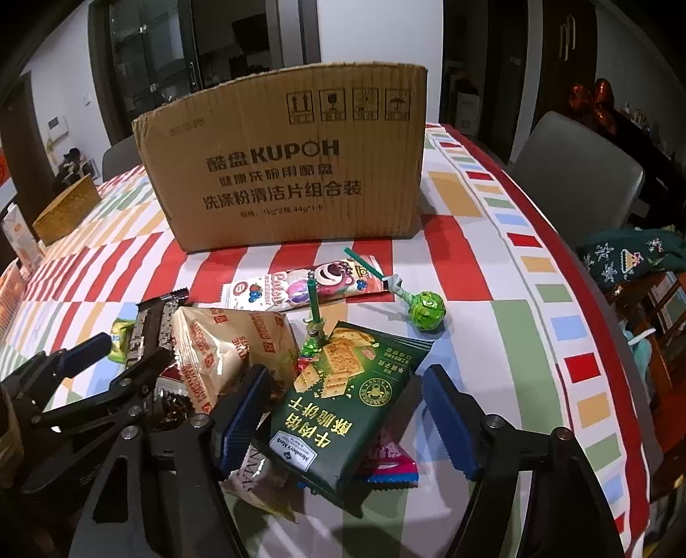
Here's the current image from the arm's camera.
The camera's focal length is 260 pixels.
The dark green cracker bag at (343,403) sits 4 in from the camera.
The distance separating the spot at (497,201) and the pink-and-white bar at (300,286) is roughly 10 in.
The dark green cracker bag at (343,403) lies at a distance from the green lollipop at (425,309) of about 3 in.
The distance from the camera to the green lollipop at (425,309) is 6 in.
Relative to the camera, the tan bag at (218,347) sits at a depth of 5 in.
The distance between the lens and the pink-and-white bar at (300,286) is 7 in.
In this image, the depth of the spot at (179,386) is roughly 5 in.
